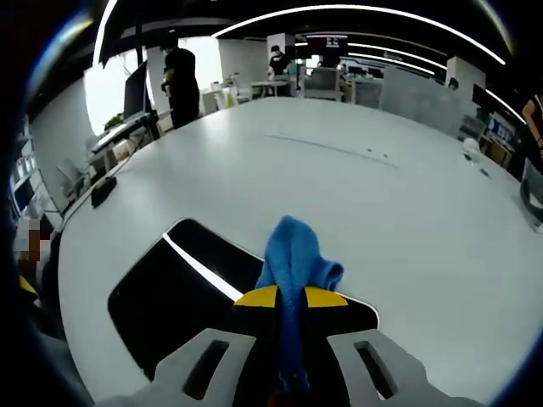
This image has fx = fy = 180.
- What distance separates the surface at 356,205 from the camera? Reply in plain English.
- Seen from the camera, the surface at 356,205 lies at a depth of 19.9 centimeters.
- Find the distance between the blue cloth and the camera. Reply in plain English. Not visible? Then just say "NOT_FOUND".
- The camera sees the blue cloth at a depth of 11.5 centimeters.
